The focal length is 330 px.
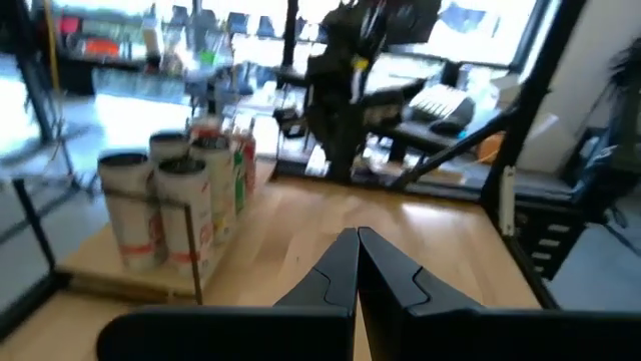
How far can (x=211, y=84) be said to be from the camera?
217.3 centimetres

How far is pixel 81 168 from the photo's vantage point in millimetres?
2440

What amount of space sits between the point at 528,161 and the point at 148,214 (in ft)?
11.965

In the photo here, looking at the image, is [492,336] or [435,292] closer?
[492,336]

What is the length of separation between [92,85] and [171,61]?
209.8cm

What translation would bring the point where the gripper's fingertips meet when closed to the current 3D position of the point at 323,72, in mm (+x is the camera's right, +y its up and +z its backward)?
(-10, 164, -314)

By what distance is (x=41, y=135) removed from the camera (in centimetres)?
271.8

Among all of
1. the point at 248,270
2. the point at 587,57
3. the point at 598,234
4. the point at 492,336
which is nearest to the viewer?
the point at 492,336

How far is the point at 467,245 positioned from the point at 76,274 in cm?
64.6

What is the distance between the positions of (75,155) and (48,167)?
23.9cm

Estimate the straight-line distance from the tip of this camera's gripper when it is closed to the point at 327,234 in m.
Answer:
0.514

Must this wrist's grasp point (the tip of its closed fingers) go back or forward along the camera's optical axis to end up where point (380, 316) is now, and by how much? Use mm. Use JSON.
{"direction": "back", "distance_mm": 35}

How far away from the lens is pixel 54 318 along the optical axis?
1.326 feet

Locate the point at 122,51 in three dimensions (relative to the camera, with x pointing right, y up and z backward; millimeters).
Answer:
(-1369, 903, -2190)

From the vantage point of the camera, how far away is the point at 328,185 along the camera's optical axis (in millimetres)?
783

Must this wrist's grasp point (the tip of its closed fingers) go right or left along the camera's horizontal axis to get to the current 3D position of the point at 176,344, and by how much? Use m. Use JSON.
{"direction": "left", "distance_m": 0.027}

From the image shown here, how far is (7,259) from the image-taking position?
5.043 ft

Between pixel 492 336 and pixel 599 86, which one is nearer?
pixel 492 336

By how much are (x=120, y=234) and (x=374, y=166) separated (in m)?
0.609

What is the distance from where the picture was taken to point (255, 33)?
3.266 metres

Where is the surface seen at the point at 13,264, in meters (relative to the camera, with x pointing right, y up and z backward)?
(-1.465, -0.378, -1.519)

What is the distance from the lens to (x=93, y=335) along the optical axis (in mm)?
391

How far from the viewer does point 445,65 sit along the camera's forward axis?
2.793 m

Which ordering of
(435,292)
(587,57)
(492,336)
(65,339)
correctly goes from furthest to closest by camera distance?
1. (587,57)
2. (65,339)
3. (435,292)
4. (492,336)

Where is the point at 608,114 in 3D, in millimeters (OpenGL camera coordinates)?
(2654, 644, -2984)

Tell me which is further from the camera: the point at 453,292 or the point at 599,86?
the point at 599,86

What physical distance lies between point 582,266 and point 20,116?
444.6cm
